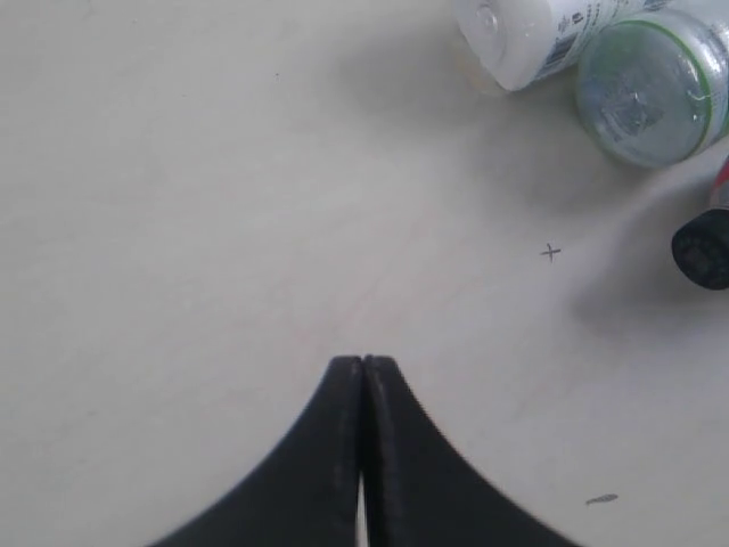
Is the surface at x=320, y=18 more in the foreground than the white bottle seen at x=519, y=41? no
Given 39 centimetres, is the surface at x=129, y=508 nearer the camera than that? yes
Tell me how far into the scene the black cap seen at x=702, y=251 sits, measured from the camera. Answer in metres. It's about 0.229 metres away.
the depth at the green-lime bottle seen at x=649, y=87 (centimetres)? The camera is 24.4 centimetres from the green-lime bottle seen at x=649, y=87.
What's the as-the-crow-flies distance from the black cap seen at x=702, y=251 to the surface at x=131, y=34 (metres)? My estimate is 0.282 metres.
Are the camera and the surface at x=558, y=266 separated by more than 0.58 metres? no
